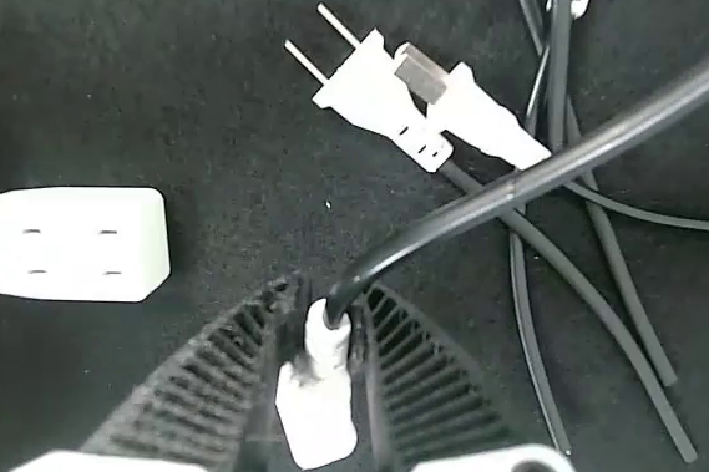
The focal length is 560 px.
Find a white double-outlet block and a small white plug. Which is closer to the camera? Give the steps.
White double-outlet block: at (67, 244), depth: about 15.4 cm
Small white plug: at (314, 386), depth: about 12.9 cm
Comparison: 12.9 < 15.4
Answer: small white plug
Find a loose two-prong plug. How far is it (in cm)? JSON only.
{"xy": [381, 87], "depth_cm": 14.7}
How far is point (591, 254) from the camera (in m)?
0.16
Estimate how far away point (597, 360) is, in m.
0.17
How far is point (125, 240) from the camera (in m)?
0.15
